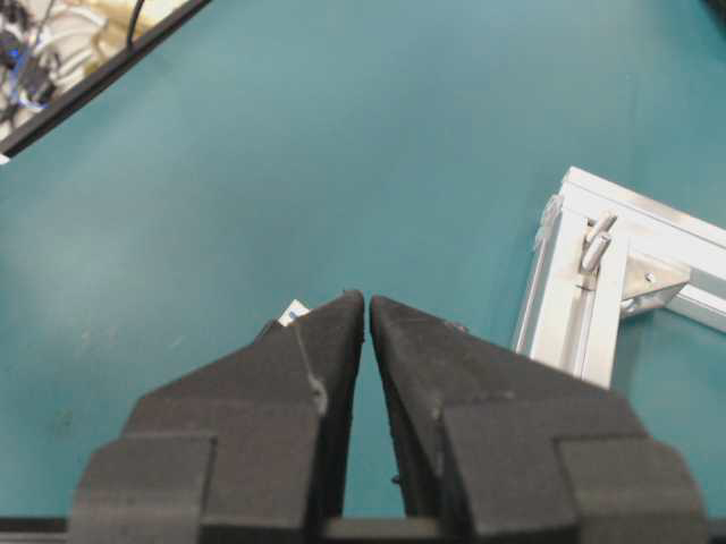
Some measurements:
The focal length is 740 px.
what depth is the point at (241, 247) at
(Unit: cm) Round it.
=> 28cm
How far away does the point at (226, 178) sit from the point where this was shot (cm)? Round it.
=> 30cm
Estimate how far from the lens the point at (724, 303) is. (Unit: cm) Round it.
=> 30cm
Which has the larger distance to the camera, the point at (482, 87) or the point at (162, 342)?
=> the point at (482, 87)
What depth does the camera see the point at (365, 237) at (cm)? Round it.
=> 30cm
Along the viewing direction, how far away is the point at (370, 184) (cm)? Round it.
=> 32cm
